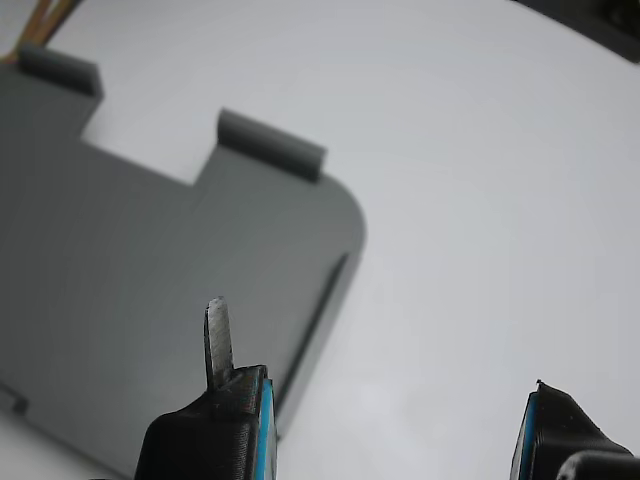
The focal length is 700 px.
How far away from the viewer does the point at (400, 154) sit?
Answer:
16.1 inches
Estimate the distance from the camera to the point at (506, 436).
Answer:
13.9 inches
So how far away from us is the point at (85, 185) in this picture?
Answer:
12.4 inches
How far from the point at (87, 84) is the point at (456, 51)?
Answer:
9.8 inches
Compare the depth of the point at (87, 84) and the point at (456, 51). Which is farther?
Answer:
The point at (456, 51)
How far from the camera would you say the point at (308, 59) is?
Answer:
16.7 inches
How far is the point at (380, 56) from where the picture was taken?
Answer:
17.2 inches
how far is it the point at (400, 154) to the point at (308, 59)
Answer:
3.4 inches
